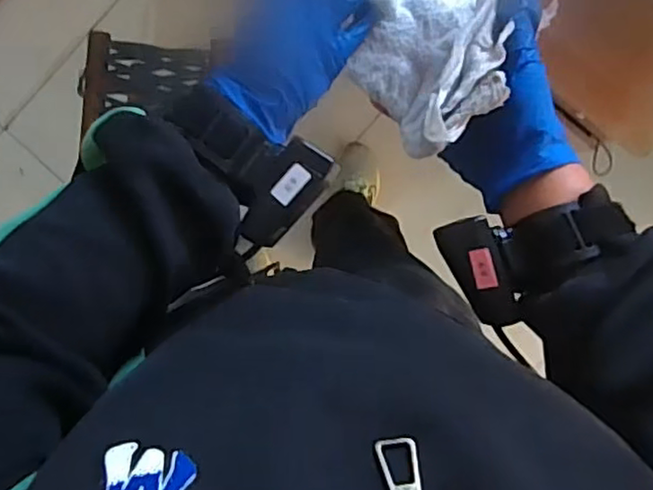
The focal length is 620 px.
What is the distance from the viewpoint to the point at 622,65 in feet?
3.321

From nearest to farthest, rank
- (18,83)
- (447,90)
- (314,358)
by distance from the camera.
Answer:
(314,358) → (447,90) → (18,83)

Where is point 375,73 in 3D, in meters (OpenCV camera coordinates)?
(0.037, -0.134, 0.476)

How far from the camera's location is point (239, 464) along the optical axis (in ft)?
0.751

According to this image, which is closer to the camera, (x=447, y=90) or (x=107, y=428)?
(x=107, y=428)

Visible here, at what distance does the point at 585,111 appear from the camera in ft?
3.382

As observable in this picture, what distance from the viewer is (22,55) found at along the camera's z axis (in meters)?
1.353

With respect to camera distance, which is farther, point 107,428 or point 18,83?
point 18,83

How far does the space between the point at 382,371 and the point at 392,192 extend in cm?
112.5

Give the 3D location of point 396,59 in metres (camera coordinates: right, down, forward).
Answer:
(0.053, -0.143, 0.470)

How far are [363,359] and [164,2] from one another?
1338mm

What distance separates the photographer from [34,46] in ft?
4.446

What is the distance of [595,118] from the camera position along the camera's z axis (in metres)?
1.027

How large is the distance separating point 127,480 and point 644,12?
1.059 metres

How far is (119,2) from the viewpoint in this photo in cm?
138.0

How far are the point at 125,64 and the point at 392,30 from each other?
2.332 ft

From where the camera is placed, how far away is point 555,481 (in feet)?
0.786

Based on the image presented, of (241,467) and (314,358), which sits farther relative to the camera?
(314,358)

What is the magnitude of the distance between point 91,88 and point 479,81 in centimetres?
83.1

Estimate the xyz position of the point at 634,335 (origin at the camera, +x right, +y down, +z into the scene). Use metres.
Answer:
(0.163, 0.045, 0.369)

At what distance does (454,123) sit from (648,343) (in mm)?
158

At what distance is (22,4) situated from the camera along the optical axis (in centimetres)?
131.5

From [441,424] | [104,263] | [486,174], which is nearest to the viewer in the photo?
[441,424]
